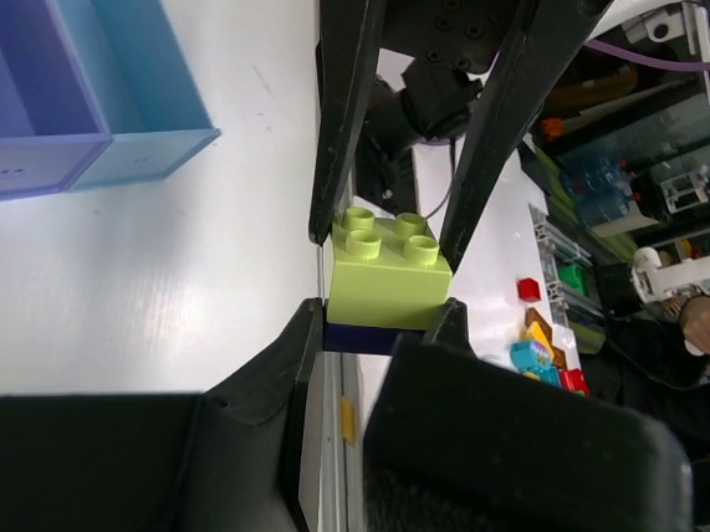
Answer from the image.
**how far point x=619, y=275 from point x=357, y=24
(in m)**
1.05 m

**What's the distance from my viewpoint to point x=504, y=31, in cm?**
15 cm

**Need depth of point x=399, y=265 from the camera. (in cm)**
13 cm

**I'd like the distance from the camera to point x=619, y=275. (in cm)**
101 cm

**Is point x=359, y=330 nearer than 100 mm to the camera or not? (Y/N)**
N

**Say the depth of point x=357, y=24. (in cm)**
12 cm

